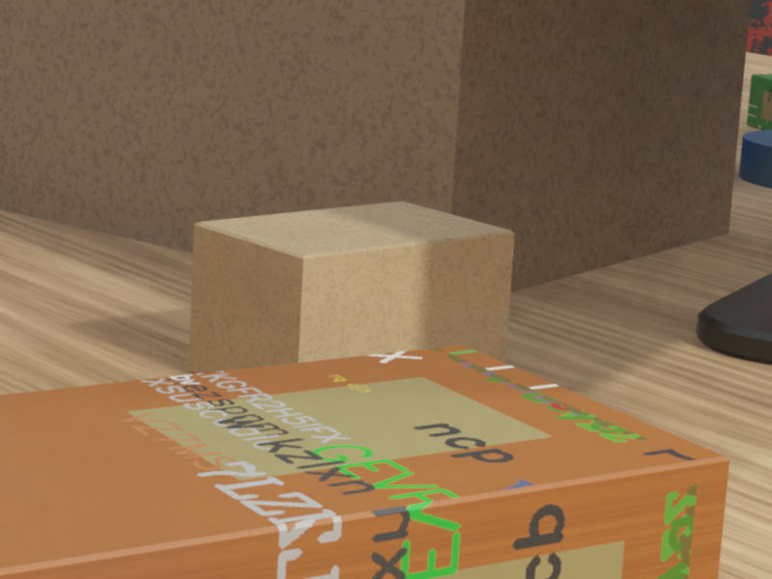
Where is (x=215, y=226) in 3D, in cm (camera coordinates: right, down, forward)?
(-4.7, -1.8, 58.2)

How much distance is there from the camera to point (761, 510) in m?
0.506

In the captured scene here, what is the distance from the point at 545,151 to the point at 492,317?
0.443 feet

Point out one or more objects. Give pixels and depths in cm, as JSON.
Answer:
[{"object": "box", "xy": [346, 286], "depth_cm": 56.2}]

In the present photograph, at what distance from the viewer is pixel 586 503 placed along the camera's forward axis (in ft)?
1.329

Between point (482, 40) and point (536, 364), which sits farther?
point (482, 40)

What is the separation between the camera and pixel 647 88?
2.534 feet

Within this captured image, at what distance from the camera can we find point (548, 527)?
0.401 m

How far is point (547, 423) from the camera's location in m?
0.439

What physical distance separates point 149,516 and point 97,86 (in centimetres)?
42.1

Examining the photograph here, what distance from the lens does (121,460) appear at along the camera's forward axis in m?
0.398

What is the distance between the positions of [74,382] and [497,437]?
18.8cm

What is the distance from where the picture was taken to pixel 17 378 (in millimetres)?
581

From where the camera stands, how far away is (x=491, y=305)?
0.600 metres

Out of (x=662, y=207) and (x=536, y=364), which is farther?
(x=662, y=207)

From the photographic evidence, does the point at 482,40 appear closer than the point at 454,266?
No

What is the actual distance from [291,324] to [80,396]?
0.125m

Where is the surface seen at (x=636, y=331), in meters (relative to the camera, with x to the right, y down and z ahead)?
(0.081, 0.014, 0.676)
